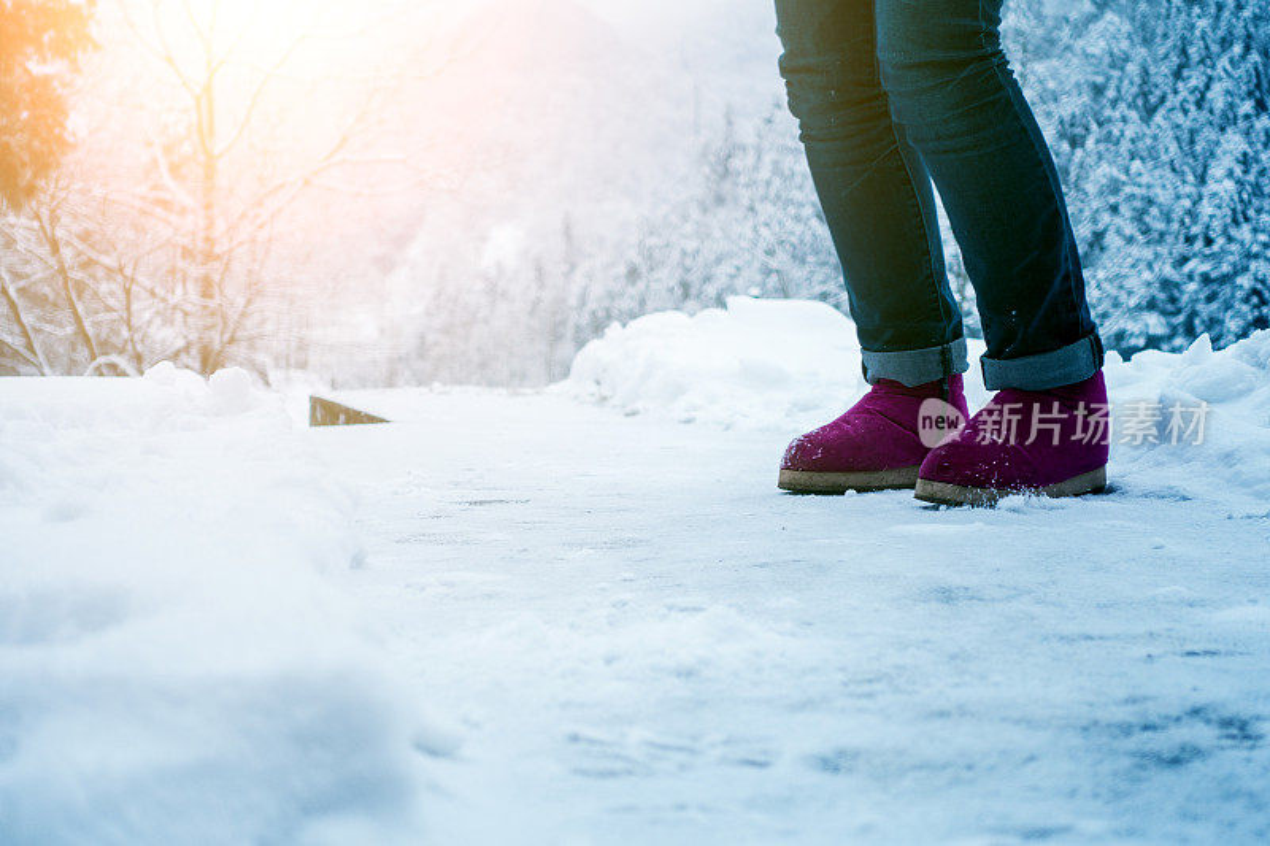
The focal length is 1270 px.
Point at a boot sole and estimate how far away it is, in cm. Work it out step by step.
Location: (1000, 494)
Endpoints: (915, 496), (1105, 483)
Span in the image = √((1105 - 915)² + (496 - 483)²) = 190 px
Actual span ≈ 22.7 cm
Distance = focal length × actual span / span in the image = 1270 × 22.7 / 190 = 151.7 cm
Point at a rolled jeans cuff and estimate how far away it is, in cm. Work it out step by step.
Location: (1045, 367)
Endpoints: (983, 380), (1104, 356)
Span in the image = √((1104 - 983)² + (380 - 356)²) = 123 px
Actual span ≈ 15.0 cm
Distance = focal length × actual span / span in the image = 1270 × 15.0 / 123 = 154.9 cm
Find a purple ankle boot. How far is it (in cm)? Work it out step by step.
Location: (1024, 448)
Endpoints: (918, 484), (1107, 419)
Span in the image = √((1107 - 918)² + (484 - 419)²) = 200 px
Actual span ≈ 24.2 cm
Distance = focal length × actual span / span in the image = 1270 × 24.2 / 200 = 153.7 cm
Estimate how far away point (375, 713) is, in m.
0.778
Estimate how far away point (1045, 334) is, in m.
1.539
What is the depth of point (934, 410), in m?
1.738
